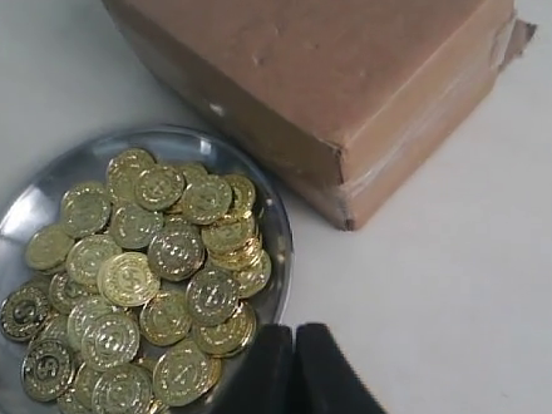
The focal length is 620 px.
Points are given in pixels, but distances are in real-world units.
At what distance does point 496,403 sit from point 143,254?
218mm

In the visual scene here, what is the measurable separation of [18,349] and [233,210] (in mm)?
154

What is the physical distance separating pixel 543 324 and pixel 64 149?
33.0 cm

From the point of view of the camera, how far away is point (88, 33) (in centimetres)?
48.8

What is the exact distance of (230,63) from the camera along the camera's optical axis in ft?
1.00

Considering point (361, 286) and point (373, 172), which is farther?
point (361, 286)

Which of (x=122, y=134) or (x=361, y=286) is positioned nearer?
(x=361, y=286)

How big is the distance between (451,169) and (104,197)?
0.22 meters

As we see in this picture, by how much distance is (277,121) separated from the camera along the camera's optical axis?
295mm

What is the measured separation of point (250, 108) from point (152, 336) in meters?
0.15

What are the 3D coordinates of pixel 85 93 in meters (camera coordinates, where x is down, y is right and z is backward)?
(-0.084, -0.141, -0.462)

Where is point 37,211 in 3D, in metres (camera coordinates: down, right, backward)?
(0.003, -0.158, -0.414)

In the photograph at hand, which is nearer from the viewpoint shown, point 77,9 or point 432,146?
point 432,146

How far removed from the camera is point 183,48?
32.1 centimetres

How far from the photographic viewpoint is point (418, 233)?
0.36m

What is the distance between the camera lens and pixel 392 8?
29.6 cm

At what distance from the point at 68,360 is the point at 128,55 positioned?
0.23 metres

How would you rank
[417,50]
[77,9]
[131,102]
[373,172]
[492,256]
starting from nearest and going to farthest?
1. [417,50]
2. [373,172]
3. [492,256]
4. [131,102]
5. [77,9]

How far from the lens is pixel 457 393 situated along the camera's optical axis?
1.040ft

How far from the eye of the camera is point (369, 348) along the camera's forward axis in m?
0.34

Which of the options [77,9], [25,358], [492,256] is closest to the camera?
[492,256]

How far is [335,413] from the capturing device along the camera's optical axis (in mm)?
83

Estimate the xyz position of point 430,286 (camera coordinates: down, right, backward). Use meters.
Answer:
(0.044, 0.086, -0.342)
